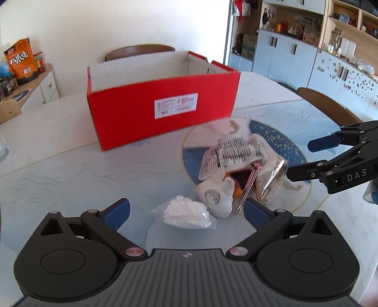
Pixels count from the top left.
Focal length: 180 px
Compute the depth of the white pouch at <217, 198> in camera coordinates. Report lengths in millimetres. 196 millimetres.
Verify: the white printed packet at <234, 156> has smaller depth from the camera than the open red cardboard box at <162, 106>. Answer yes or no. Yes.
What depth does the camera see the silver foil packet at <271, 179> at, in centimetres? 22.8 centimetres.
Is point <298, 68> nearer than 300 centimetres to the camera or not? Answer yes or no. Yes.
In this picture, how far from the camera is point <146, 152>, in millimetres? 292 millimetres.
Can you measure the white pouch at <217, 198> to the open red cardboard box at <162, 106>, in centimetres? 17.4 centimetres.
